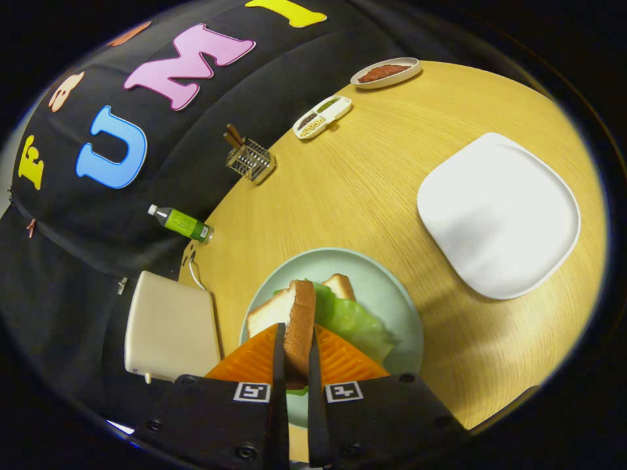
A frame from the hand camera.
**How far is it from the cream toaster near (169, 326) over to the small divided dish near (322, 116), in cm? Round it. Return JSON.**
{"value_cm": 51}

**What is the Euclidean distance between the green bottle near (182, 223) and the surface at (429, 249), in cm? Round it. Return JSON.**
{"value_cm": 59}

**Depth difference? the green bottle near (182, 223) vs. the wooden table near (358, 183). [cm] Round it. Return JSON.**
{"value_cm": 26}

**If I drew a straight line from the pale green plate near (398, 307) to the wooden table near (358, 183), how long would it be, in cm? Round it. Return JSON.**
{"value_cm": 18}

